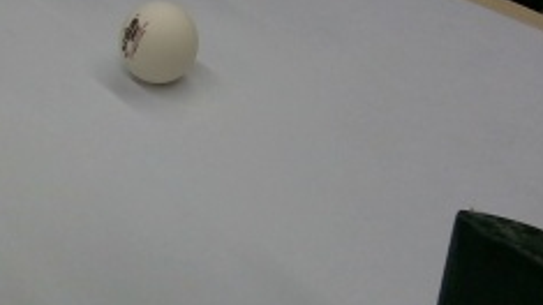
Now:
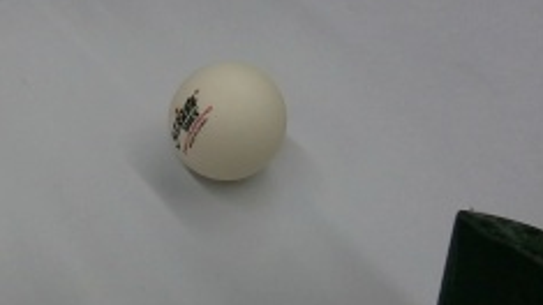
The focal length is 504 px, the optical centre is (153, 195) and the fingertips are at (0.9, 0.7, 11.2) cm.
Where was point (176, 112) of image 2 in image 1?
[124, 30]
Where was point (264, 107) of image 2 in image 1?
[182, 25]
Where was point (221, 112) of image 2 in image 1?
[154, 27]
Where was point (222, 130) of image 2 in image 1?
[155, 40]
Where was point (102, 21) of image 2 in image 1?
out of view
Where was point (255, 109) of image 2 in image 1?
[176, 28]
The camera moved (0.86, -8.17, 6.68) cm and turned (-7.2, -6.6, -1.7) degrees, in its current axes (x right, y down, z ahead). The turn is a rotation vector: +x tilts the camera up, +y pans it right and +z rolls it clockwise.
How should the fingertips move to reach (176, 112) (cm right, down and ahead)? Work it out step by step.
Match in image 1: (124, 30)
Lens distortion: small
Without the rotation = (124, 30) rotated by (7.2, 6.6, 1.7) degrees = (188, -44)
Shift in y = -44 − 112 = -156 px
Pixels from centre = -44 − 195 = -239 px
Depth = (focal length × move down − pixels from centre × move ahead) ÷ shift = (504 × (-8.17) − (-239) × 6.68) ÷ (-156) = (-4117.68 − (-1596.52)) ÷ (-156) = -2521.16 ÷ (-156) = 16.2 cm
Right of the camera = (x − centre x) × depth ÷ focal length = (176 − 153) × 16.2 ÷ 504 = 0.7 cm
Down from the camera = (y − centre y) × depth ÷ focal length = (112 − 195) × 16.2 ÷ 504 = -2.7 cm
Offset = (right, down, depth) − fingertips = (0.7, -2.7, 16.2) − (0.9, 0.7, 11.2) = (-0.2, -3.4, 5.0) cm
Is that point where the fingertips would close? no
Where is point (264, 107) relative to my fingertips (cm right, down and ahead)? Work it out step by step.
Match in image 1: (182, 25)
Lens distortion: small
Without the rotation = (182, 25) rotated by (7.2, 6.6, 1.7) degrees = (251, -50)
Shift in y = -50 − 107 = -157 px
Pixels from centre = -50 − 195 = -245 px
Depth = (focal length × move down − pixels from centre × move ahead) ÷ shift = (504 × (-8.17) − (-245) × 6.68) ÷ (-157) = (-4117.68 − (-1636.6)) ÷ (-157) = -2481.08 ÷ (-157) = 15.8 cm
Right of the camera = (x − centre x) × depth ÷ focal length = (264 − 153) × 15.8 ÷ 504 = 3.5 cm
Down from the camera = (y − centre y) × depth ÷ focal length = (107 − 195) × 15.8 ÷ 504 = -2.8 cm
Offset = (right, down, depth) − fingertips = (3.5, -2.8, 15.8) − (0.9, 0.7, 11.2) = (2.6, -3.5, 4.6) cm
Is that point where the fingertips would close? no
